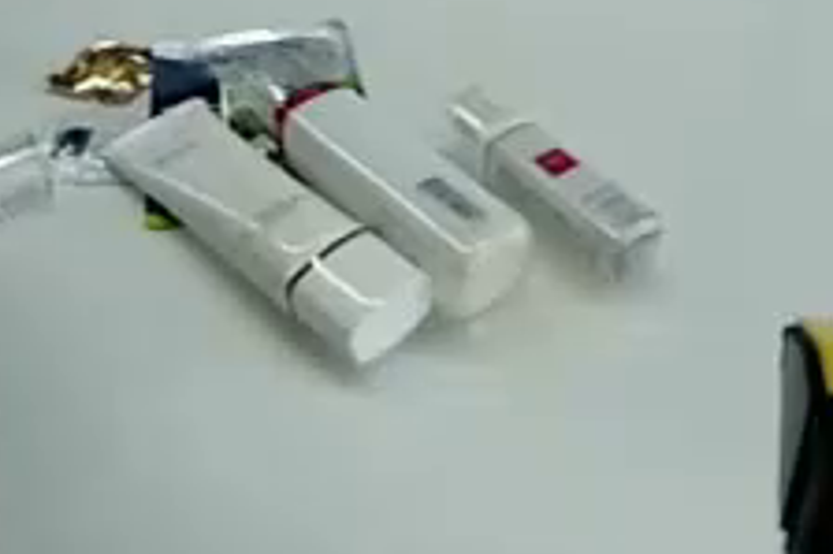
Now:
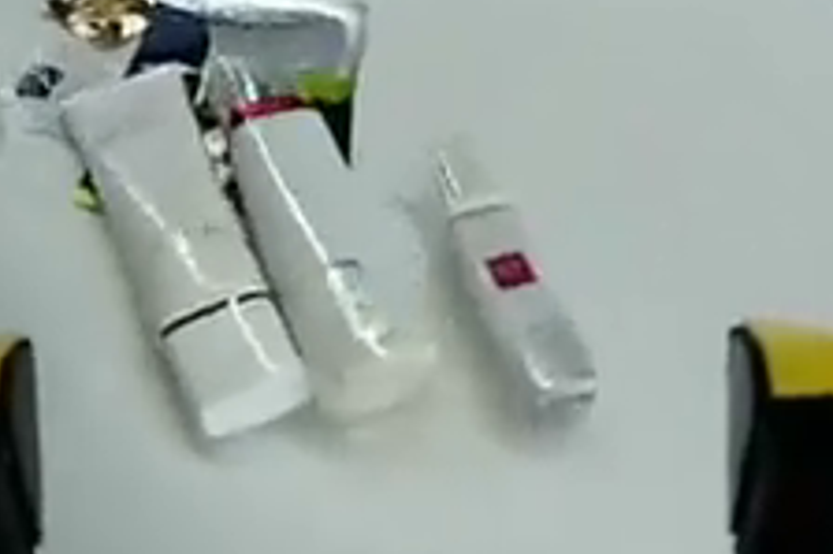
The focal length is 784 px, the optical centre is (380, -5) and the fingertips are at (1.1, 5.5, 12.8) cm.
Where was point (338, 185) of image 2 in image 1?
[387, 142]
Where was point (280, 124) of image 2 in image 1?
[323, 105]
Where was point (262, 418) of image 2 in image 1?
[399, 334]
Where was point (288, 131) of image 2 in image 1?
[332, 109]
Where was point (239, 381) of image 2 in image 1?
[357, 315]
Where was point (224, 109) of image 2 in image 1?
[265, 111]
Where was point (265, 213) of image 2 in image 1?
[337, 176]
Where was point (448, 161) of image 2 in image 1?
[465, 111]
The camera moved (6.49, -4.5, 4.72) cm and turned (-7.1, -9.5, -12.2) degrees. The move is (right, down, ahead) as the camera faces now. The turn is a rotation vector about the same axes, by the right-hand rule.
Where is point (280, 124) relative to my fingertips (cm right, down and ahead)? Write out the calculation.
Match in image 1: (323, 105)
Lens distortion: small
Without the rotation = (323, 105) rotated by (7.1, 9.5, 12.2) degrees = (441, 7)
Shift in x = 441 - 280 = 161 px
Pixels from centre = 441 - 380 = 61 px
Depth = (focal length * move right - pixels from centre * move ahead) / shift = (784 * 6.49 - 61 * 4.72) / 161 = (5088.16 - 287.92) / 161 = 4800.24 / 161 = 29.8 cm
Right of the camera = (x - centre x) * depth / focal length = (280 - 380) * 29.8 / 784 = -3.8 cm
Down from the camera = (y - centre y) * depth / focal length = (124 - (-5)) * 29.8 / 784 = 4.9 cm
From the fingertips = (right, down, depth) - fingertips = (-3.8, 4.9, 29.8) - (1.1, 5.5, 12.8) = (-4.9, -0.6, 17.0) cm
Would the fingertips close on that exact spot? no
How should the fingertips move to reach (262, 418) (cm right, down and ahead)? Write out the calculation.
Match in image 1: (399, 334)
Lens distortion: large, but it has little effect on this depth
Without the rotation = (399, 334) rotated by (7.1, 9.5, 12.2) degrees = (466, 237)
Shift in x = 466 - 262 = 204 px
Pixels from centre = 466 - 380 = 86 px
Depth = (focal length * move right - pixels from centre * move ahead) / shift = (784 * 6.49 - 86 * 4.72) / 204 = (5088.16 - 405.92) / 204 = 4682.24 / 204 = 23.0 cm
Right of the camera ~ -3.9 cm
Down from the camera ~ 14.0 cm
From the fingertips = (right, down, depth) - fingertips = (-3.9, 14.0, 23.0) - (1.1, 5.5, 12.8) = (-5.0, 8.5, 10.2) cm
Would the fingertips close on that exact spot? no
